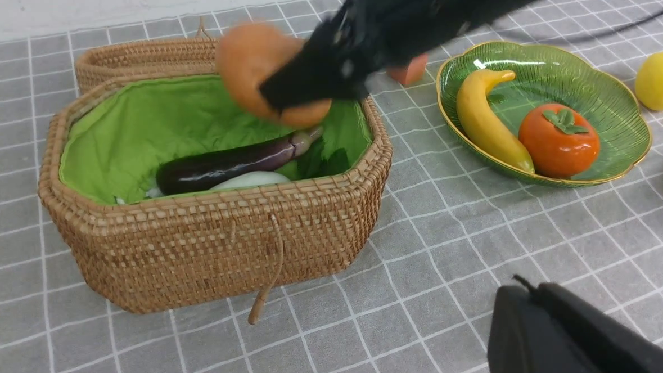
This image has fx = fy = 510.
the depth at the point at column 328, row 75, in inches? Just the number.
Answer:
12.7
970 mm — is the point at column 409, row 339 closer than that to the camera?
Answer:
yep
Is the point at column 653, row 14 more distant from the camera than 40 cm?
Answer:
yep
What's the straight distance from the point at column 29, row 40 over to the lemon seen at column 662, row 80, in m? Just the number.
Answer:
0.859
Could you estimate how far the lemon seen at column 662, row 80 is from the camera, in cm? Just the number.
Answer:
67.8
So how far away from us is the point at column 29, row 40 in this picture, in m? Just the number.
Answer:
0.708
